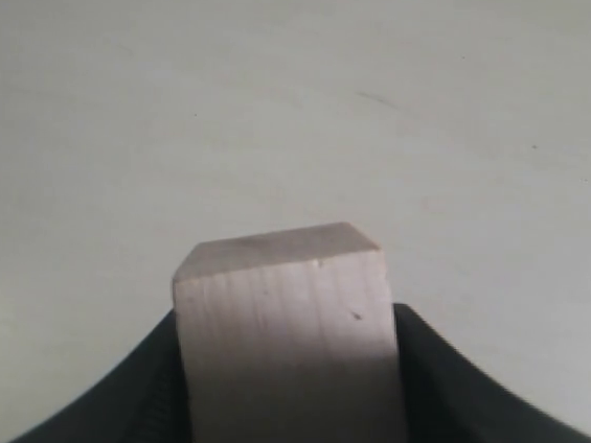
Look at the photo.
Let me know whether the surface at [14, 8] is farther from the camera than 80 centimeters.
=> No.
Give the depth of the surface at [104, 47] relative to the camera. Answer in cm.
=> About 36.4 centimeters.
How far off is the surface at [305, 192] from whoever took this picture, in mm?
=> The surface at [305, 192] sits about 359 millimeters away.
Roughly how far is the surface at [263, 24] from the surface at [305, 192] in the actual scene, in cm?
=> It comes to 13.1 centimeters.
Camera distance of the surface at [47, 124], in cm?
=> The surface at [47, 124] sits about 35.2 centimeters away.
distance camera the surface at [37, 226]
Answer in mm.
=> Maybe 341 millimeters.
